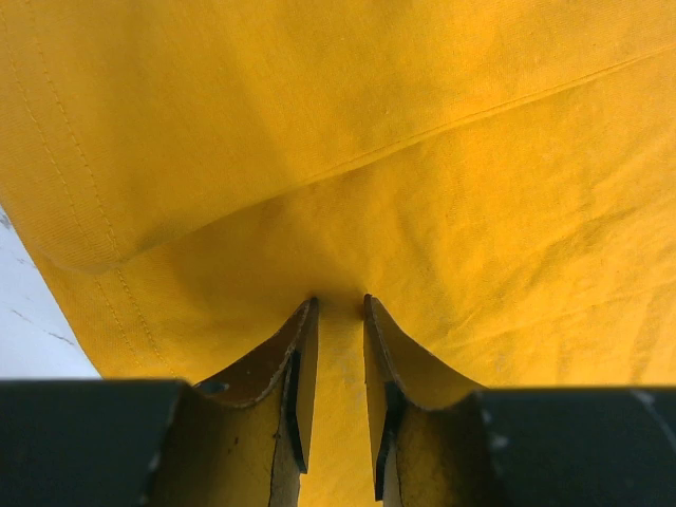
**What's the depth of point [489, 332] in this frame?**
About 170mm.

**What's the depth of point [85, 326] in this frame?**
About 139mm.

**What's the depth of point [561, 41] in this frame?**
About 128mm.

